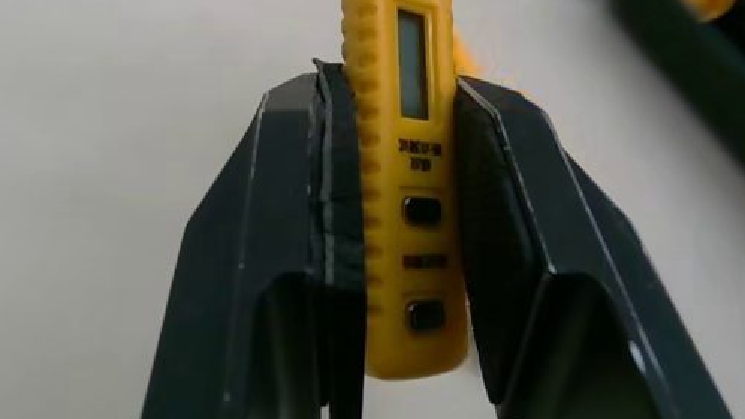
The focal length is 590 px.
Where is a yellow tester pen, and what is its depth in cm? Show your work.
Pixel: (395, 48)
Edge pixels: (347, 82), (458, 74)
Size in pixels = sqrt((458 - 347)^2 + (82 - 74)^2) = 111 px
Actual size ≈ 1.7 cm
Distance from the camera = focal length * actual size / size in pixels = 590 * 1.7 / 111 = 9.0 cm
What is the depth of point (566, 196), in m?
0.063
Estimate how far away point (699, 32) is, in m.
0.203
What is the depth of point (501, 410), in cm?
6.8
